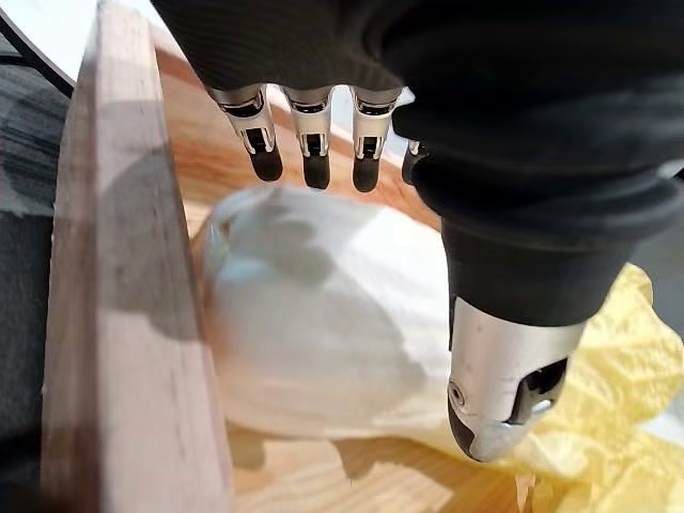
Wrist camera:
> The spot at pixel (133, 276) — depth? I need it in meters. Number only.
0.071
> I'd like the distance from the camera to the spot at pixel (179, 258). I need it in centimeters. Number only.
7.9
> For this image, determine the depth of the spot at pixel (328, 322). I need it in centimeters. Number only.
12.8
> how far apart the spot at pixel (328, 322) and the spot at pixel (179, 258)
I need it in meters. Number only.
0.064
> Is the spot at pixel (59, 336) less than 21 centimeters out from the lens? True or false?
true
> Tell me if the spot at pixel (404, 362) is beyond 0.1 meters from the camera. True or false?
true
